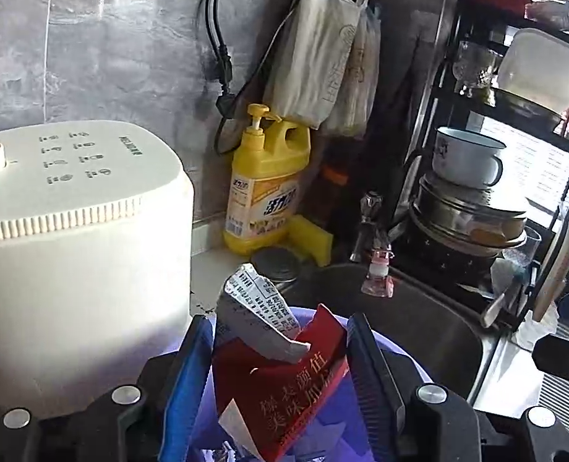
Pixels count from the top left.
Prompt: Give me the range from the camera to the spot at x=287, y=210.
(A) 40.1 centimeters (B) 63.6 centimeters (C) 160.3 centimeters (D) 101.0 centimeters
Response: (B) 63.6 centimeters

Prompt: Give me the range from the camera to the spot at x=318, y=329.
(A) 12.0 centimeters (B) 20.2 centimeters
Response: (A) 12.0 centimeters

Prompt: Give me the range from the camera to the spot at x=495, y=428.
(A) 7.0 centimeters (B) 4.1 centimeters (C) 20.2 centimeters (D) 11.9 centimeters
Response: (A) 7.0 centimeters

